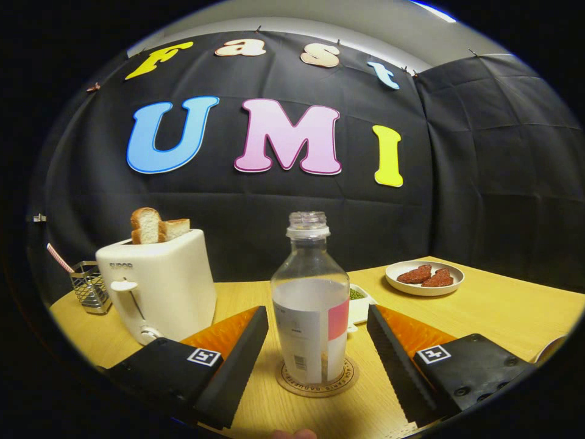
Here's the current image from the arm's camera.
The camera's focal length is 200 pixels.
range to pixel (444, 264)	41.4 centimetres
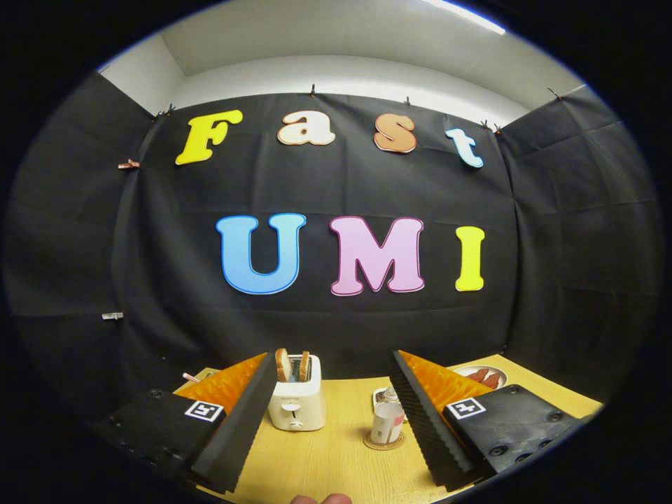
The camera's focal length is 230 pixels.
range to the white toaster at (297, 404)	34.3 centimetres
